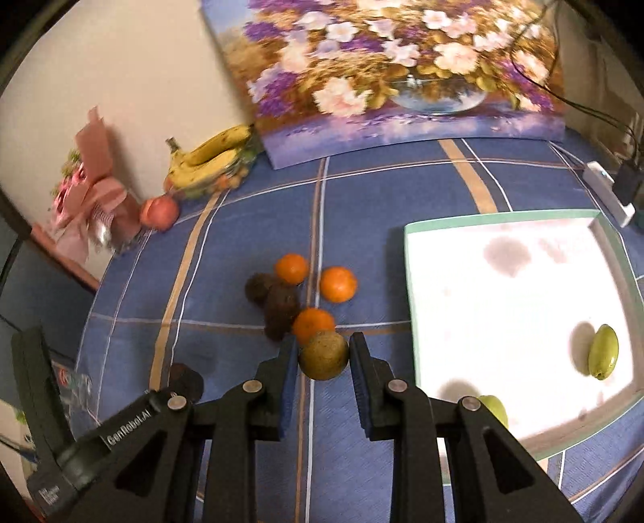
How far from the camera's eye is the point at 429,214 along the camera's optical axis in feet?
0.855

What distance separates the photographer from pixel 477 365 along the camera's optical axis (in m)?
0.170

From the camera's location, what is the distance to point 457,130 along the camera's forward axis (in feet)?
1.026

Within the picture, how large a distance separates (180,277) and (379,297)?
31.0 cm

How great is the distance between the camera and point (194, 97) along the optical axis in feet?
1.183

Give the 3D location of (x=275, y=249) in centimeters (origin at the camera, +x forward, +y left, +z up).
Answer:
(31.0, 5.7, 3.4)

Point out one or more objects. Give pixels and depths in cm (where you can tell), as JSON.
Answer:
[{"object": "flower painting", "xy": [402, 68]}, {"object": "pink gift bouquet", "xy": [91, 200]}, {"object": "small round olive-brown fruit", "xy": [323, 355], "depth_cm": 11.4}, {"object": "fruit dish", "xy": [213, 155], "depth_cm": 41.0}]

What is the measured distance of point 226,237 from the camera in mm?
360

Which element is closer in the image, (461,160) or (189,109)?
(461,160)

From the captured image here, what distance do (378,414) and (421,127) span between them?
41.2cm

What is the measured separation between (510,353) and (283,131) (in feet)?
1.438

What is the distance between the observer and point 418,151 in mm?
331

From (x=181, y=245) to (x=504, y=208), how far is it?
19.96 inches

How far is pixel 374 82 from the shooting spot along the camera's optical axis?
11.19 inches

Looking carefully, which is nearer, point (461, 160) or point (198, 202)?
point (461, 160)

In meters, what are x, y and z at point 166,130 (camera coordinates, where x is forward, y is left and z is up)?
(0.411, 0.355, 0.337)

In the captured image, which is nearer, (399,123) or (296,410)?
(296,410)

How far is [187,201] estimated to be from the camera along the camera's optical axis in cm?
47.6
